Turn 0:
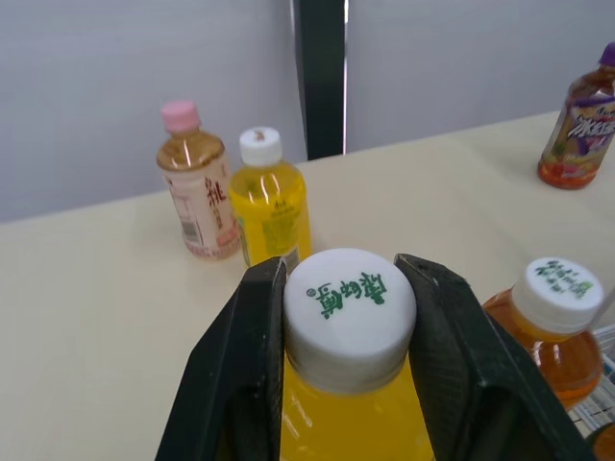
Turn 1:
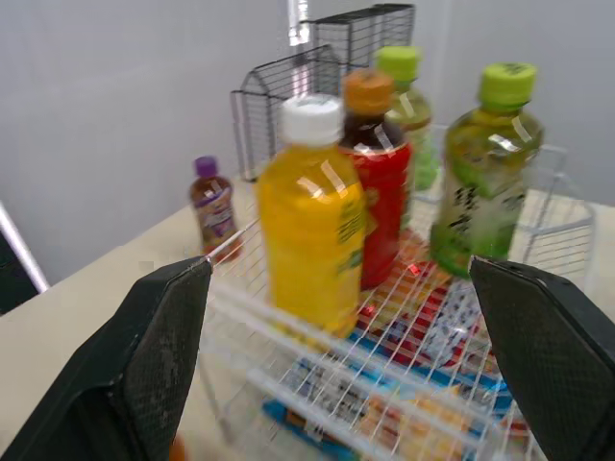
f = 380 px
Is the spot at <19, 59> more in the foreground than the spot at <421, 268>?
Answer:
no
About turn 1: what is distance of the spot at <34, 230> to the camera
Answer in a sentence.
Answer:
The camera is separated from the spot at <34, 230> by 0.658 m.
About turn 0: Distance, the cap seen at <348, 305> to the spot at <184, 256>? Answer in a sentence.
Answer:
Measured point to point, the cap seen at <348, 305> and the spot at <184, 256> are 0.350 m apart.
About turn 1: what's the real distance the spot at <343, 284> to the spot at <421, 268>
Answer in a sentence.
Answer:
Measured point to point, the spot at <343, 284> and the spot at <421, 268> are 0.152 m apart.
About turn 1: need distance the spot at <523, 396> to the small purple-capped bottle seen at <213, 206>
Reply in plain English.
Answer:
Straight-line distance, the spot at <523, 396> to the small purple-capped bottle seen at <213, 206>: 0.468 m.
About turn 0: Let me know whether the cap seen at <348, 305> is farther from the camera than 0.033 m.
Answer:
yes
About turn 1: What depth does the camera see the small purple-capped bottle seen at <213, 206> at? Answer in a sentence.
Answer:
Looking through the camera, the small purple-capped bottle seen at <213, 206> is about 0.509 m away.
